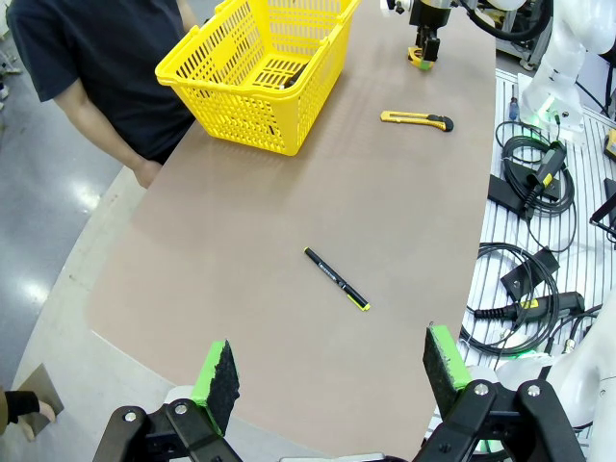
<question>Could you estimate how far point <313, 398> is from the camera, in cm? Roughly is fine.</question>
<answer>45 centimeters</answer>
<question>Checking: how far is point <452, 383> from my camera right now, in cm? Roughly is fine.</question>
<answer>10 centimeters</answer>
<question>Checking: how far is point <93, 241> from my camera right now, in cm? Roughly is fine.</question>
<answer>161 centimeters</answer>
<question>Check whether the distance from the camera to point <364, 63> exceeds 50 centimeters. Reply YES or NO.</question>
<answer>YES</answer>
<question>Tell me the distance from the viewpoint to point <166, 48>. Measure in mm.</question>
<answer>682 millimeters</answer>
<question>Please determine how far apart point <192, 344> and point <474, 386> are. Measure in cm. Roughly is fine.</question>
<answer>48 centimeters</answer>
